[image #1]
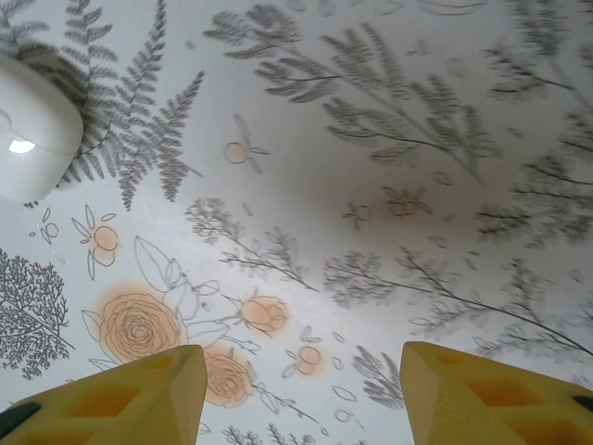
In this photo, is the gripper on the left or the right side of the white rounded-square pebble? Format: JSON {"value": "right"}
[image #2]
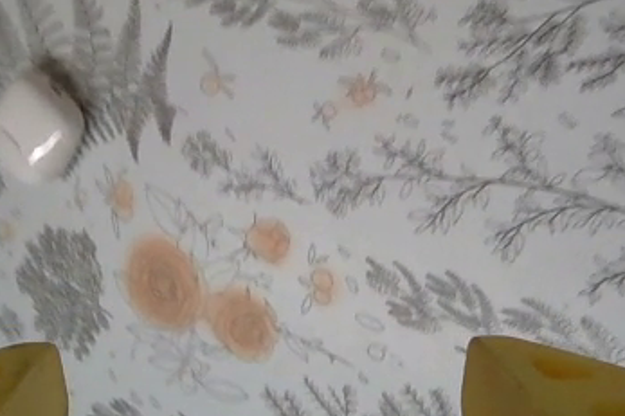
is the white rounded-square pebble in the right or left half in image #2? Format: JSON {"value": "left"}
